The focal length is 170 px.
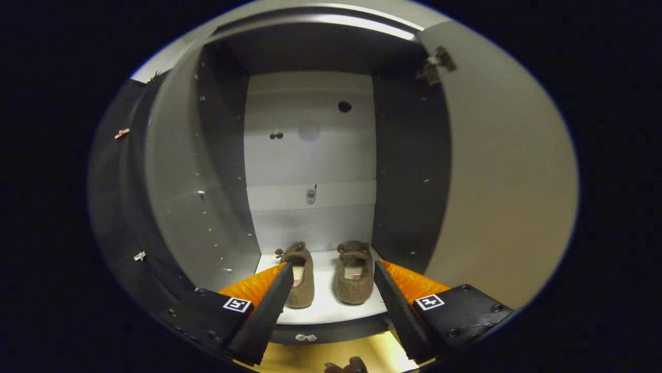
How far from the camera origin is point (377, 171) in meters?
0.415

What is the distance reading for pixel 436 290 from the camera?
0.076 m

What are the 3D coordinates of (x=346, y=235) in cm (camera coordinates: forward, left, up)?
(44.8, -3.3, -13.3)

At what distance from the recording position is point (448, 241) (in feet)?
0.596

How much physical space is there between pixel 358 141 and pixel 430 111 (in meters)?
0.221

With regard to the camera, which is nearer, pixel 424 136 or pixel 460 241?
pixel 460 241

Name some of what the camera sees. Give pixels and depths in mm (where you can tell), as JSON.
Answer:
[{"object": "hinge", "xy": [435, 61]}, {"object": "cabinet door", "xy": [507, 181]}, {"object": "shoe cabinet", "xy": [310, 155], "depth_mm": 382}]

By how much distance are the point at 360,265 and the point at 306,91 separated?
489 mm

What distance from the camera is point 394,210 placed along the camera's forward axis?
339 mm

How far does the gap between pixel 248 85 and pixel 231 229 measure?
1.299ft

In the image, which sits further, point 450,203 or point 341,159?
point 341,159

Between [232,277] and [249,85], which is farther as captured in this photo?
[249,85]

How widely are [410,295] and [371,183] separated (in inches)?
14.34

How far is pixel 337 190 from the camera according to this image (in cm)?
41.3

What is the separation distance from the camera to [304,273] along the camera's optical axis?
268mm

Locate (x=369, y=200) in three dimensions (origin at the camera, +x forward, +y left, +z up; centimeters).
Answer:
(43.5, -8.9, -2.2)

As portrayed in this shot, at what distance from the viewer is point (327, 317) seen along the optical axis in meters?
0.211

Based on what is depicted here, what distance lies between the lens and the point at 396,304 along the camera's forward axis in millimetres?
76
